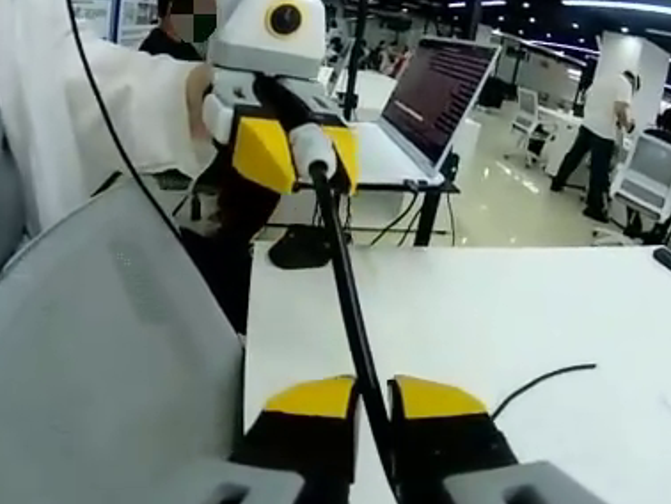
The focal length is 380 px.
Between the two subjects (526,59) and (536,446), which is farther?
(526,59)

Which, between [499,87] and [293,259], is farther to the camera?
[499,87]

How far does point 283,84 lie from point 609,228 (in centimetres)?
355.1

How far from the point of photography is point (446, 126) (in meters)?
0.570

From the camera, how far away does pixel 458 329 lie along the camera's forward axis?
0.511 m

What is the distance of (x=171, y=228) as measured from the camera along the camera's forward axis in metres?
0.354

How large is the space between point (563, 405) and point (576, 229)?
9.384 feet

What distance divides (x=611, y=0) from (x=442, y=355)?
17.760ft

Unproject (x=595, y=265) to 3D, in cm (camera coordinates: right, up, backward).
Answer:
(58.8, -4.6, -70.4)

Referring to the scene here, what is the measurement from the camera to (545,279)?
639 mm

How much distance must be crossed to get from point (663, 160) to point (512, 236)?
4.163ft

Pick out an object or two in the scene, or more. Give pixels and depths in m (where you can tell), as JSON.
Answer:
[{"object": "cable", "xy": [354, 325]}, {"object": "gland", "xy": [313, 155], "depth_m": 0.159}]

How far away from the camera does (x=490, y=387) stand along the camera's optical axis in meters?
0.419

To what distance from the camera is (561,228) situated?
2660 millimetres

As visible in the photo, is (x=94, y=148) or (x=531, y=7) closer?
(x=94, y=148)

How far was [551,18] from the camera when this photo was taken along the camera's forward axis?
410.6 centimetres

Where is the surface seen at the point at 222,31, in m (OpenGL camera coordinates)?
(-0.081, 0.146, -0.213)

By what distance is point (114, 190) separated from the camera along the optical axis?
0.277m
